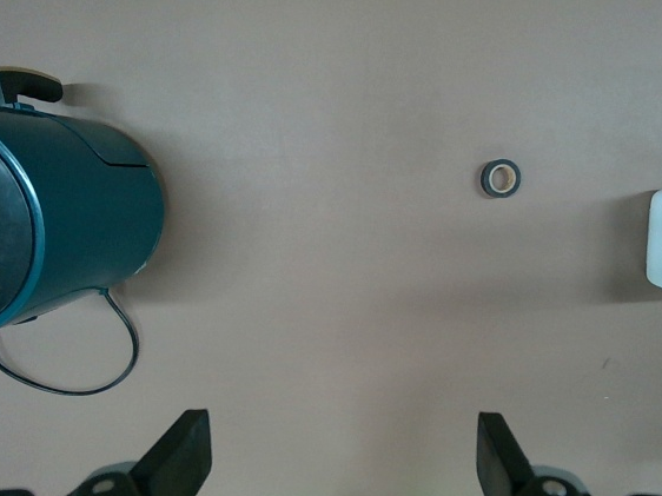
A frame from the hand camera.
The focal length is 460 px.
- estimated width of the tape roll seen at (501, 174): 57 mm
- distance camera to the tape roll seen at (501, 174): 647 mm
